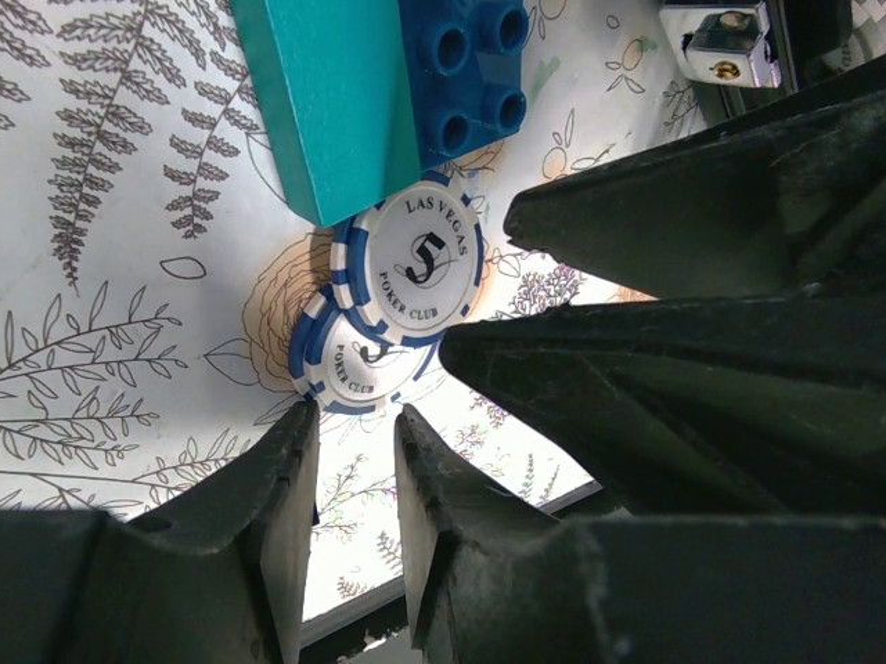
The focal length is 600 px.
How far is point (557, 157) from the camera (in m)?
0.164
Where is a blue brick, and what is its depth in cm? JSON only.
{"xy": [463, 33], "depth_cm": 11.1}
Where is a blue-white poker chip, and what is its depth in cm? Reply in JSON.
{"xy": [409, 256], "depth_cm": 13.2}
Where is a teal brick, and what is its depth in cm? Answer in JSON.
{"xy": [323, 44], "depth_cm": 9.7}
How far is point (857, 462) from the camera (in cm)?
8.3
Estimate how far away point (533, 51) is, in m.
0.141
